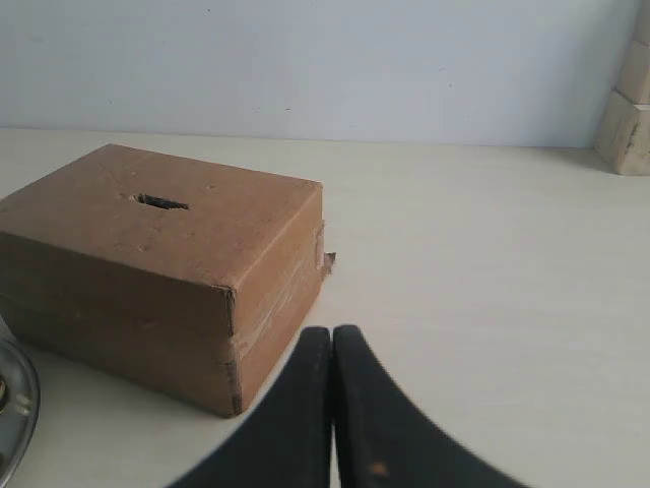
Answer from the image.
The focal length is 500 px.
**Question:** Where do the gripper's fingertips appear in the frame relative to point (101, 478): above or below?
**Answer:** Above.

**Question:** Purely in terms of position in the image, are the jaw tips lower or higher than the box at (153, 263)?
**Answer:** Lower.

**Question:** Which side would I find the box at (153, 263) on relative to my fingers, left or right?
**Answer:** Left.

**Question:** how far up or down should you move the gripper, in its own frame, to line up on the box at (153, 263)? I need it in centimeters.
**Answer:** Down 4.3 centimeters.

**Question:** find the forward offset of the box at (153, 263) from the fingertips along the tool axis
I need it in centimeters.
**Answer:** 15.1 centimeters.

